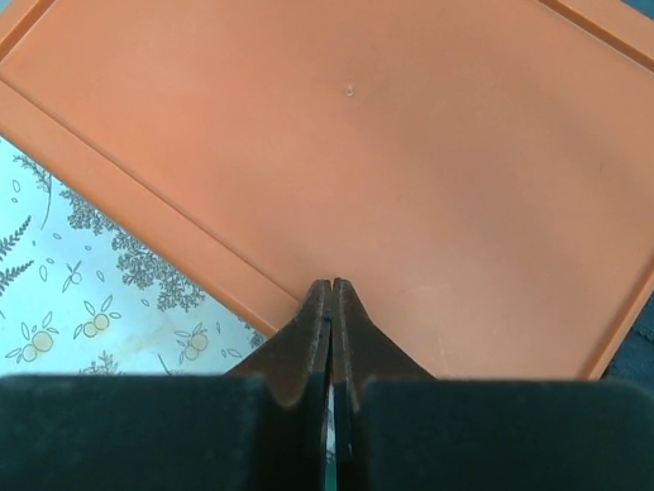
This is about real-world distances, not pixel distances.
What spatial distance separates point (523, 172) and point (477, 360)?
61 mm

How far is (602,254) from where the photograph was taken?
0.152 meters

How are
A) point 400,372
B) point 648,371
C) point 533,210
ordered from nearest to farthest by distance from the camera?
point 400,372 < point 533,210 < point 648,371

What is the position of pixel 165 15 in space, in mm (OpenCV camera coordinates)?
(-56, -80, 170)

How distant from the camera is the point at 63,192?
0.312 meters

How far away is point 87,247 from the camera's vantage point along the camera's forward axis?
307 millimetres

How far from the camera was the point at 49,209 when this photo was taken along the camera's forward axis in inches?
12.23

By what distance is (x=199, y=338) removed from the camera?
0.298 metres

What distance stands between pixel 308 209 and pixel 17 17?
0.121 meters

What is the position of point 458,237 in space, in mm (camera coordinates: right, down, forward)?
(41, -3, 154)

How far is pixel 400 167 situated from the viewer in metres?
0.158

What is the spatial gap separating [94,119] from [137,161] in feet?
0.070

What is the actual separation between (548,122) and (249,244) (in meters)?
0.104

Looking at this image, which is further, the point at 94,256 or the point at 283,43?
the point at 94,256

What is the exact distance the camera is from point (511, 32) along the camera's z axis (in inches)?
6.47

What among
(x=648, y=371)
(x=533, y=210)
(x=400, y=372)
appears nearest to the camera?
(x=400, y=372)

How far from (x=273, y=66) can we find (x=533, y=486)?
158 millimetres

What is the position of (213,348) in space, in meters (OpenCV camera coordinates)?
(-0.067, 0.061, 0.297)

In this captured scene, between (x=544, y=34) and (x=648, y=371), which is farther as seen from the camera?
(x=648, y=371)

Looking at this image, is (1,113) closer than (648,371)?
Yes

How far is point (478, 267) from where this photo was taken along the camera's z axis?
0.499ft

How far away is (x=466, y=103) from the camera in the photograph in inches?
6.32

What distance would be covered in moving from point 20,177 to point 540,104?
1.003ft
